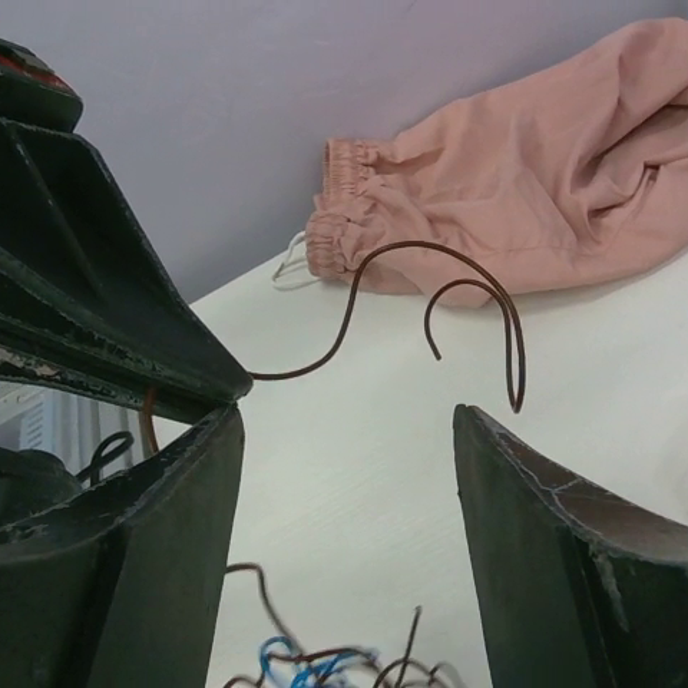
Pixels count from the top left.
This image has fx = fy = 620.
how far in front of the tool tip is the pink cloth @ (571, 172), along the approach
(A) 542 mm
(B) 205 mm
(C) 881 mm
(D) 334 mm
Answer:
(D) 334 mm
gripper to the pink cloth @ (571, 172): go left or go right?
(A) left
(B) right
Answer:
(B) right
